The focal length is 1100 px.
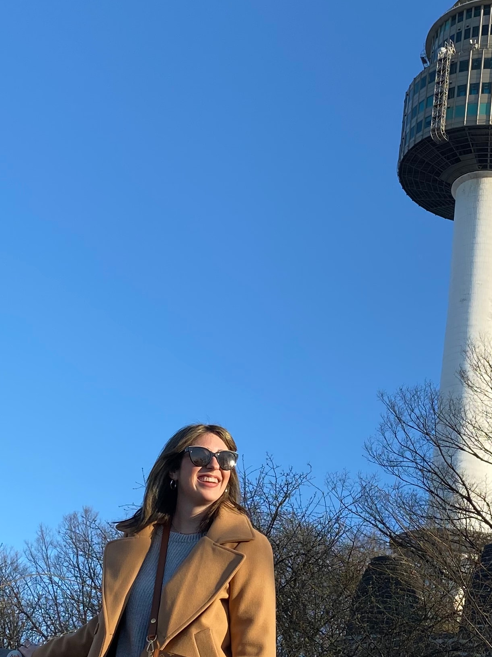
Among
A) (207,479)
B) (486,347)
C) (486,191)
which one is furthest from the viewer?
(486,191)

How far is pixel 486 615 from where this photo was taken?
15.5 metres

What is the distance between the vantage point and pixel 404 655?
657 inches

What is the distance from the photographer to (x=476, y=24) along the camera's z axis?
43191 mm

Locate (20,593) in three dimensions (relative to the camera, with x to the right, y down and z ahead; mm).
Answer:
(-5192, 6142, 25851)

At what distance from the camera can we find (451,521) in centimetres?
1929

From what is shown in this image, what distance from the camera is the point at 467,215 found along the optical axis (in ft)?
130

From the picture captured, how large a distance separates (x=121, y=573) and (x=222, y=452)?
19.5 inches

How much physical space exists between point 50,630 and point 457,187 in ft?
81.3

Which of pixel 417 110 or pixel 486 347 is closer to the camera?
pixel 486 347

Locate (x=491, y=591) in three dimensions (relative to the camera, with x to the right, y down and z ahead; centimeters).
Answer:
(375, 400, 1641)

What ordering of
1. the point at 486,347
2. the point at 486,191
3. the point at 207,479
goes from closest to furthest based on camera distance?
1. the point at 207,479
2. the point at 486,347
3. the point at 486,191

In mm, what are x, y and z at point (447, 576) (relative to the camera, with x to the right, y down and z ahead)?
(3388, 4167, 18195)

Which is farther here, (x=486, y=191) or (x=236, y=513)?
(x=486, y=191)

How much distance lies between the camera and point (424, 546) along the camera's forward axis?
1886cm

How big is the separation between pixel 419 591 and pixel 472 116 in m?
26.1

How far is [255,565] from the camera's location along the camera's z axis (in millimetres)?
3317

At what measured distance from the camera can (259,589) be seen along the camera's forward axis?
3278mm

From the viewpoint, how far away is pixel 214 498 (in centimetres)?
355

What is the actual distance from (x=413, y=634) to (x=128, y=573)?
1435 cm

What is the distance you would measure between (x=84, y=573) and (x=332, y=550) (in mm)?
8386

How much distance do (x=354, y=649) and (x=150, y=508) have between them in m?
14.5
